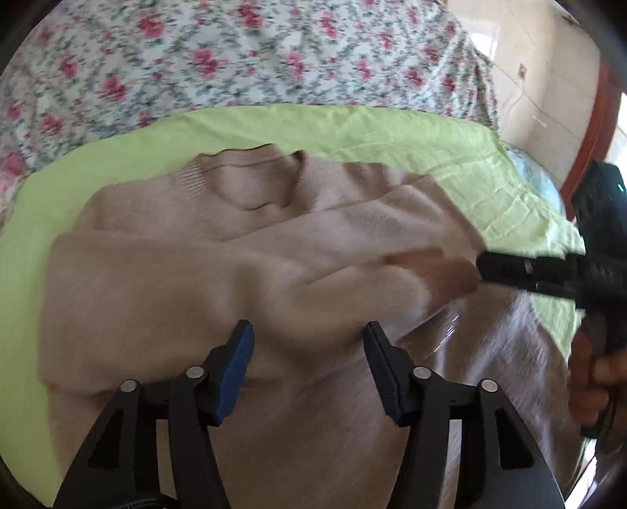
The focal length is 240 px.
Q1. Looking at this photo, what's the depth of the surface at (x=358, y=69)? Report lengths in inches. Format: JSON
A1. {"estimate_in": 13.4}

Q2. I'm wondering how far the surface at (x=292, y=117) is from the surface at (x=358, y=69). Report lengths in inches. Format: JSON
A2. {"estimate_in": 7.4}

Q3. I'm wondering how far the surface at (x=505, y=216) is from the surface at (x=440, y=132). Report lengths in inches. Format: JSON
A3. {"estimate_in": 9.1}

Q4. How far back from the lens is the surface at (x=505, y=216)? Report lengths in inches. Format: JSON
A4. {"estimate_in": 11.4}

